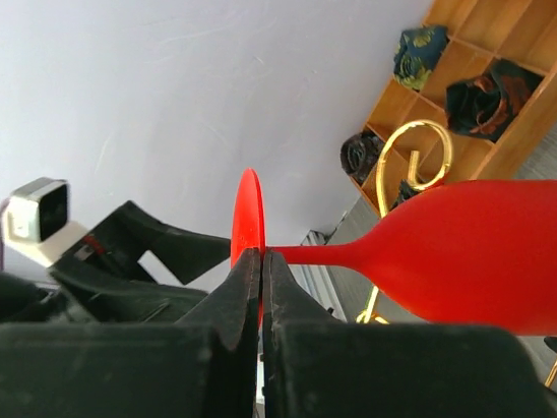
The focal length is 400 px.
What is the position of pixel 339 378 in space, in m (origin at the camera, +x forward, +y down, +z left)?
(0.032, 0.014, -0.005)

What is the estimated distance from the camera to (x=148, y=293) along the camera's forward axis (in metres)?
0.29

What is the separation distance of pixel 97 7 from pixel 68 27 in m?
0.05

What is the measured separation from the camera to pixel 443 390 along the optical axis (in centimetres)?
3.2

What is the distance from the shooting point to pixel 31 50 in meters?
0.54

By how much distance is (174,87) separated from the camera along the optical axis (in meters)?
0.61

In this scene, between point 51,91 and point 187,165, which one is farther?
point 187,165

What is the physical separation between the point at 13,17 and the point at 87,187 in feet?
0.92

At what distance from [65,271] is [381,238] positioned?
0.749 ft

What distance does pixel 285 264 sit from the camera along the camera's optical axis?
12.2 centimetres

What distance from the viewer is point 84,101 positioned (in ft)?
1.95

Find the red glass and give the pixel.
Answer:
[488,253]

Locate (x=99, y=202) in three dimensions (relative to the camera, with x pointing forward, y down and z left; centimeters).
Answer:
(71.2, -1.1, 32.5)

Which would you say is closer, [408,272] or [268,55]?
[408,272]

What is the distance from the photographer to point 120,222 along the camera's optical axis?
377 millimetres

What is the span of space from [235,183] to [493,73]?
0.45 metres

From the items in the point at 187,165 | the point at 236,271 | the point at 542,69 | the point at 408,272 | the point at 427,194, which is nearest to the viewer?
the point at 236,271

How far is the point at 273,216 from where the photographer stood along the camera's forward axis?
81.2 cm
